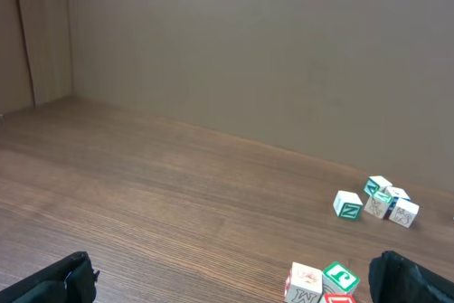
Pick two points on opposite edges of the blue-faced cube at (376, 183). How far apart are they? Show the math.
Physical size ≈ 3.7 cm
Edges: (364, 188), (385, 180)
Size in pixels = √((385 − 364)² + (188 − 180)²) = 22 px
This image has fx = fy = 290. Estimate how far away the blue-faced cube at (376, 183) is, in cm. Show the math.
Distance = focal length × physical size / size in pixels = 290 × 3.7 / 22 = 48.8 cm
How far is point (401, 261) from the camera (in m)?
0.083
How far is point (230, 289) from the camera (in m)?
0.297
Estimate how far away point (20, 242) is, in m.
0.303
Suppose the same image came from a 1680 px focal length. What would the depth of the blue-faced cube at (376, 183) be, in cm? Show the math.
Distance = focal length × physical size / size in pixels = 1680 × 3.7 / 22 = 282.5 cm
